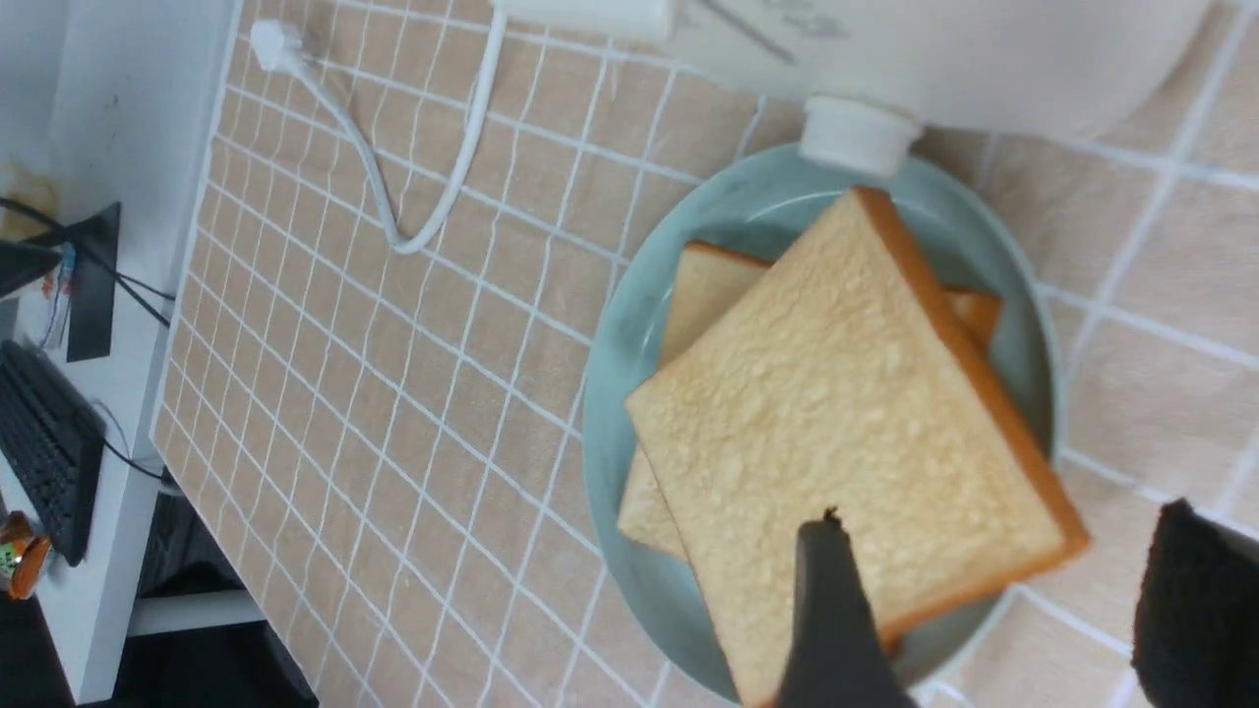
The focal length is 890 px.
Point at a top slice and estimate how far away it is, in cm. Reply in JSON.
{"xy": [836, 432], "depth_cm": 25.6}
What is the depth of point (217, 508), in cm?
70.9
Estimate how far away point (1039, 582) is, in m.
0.26
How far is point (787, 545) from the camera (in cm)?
26.6
